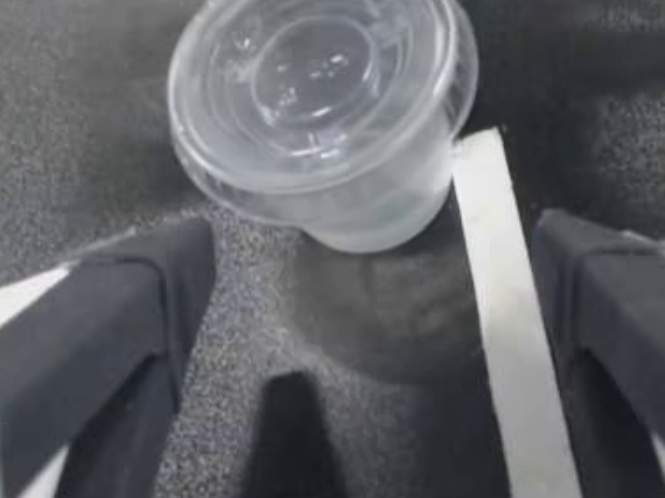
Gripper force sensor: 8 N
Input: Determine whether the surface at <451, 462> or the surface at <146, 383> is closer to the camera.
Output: The surface at <146, 383>
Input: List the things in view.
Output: Lidded cup, white strip, gripper fingers, dark surface
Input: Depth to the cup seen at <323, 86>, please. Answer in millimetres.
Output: 146 mm
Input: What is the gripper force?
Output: The gripper force is 8 N.
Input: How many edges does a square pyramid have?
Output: A square pyramid has eight edges.
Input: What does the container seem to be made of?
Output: Clear plastic
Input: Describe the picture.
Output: A small clear cup with a lid sits on a dark speckled surface beside a white strip, with dark gripper fingers on either side.
